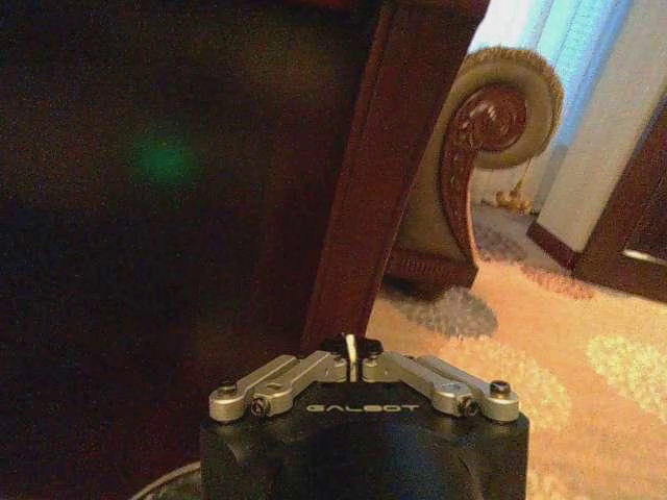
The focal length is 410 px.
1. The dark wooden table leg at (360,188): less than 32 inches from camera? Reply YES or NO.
YES.
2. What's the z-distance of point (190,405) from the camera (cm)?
48.0 centimeters.
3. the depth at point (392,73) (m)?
0.304 meters.
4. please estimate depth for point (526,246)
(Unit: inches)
84.5 inches.
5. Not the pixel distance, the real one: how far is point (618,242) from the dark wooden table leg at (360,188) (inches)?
72.1 inches.
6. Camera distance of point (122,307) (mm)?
413 millimeters.
